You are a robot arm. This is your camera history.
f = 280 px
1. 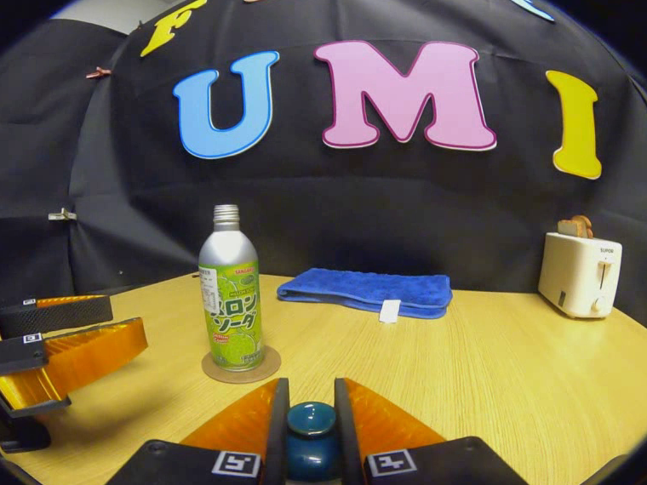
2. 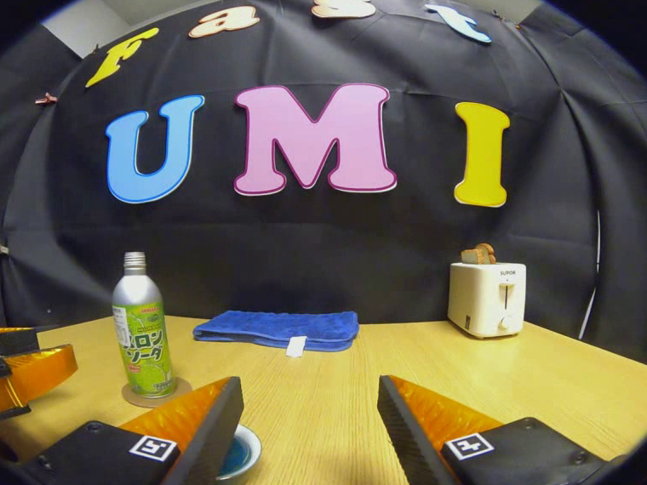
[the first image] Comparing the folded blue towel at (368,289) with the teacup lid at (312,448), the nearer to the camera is the teacup lid.
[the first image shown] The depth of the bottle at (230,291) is twenty-seven centimetres.
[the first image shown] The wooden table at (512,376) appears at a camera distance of twenty-three centimetres.
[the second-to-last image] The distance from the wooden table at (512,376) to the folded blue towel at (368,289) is thirty-eight centimetres.
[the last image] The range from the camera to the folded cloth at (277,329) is fifty-six centimetres.
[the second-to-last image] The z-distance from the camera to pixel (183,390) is twenty-two centimetres.
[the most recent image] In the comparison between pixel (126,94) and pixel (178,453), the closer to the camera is pixel (178,453).
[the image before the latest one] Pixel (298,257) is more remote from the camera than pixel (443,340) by thirty-seven centimetres.
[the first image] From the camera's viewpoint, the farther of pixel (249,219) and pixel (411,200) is pixel (249,219).
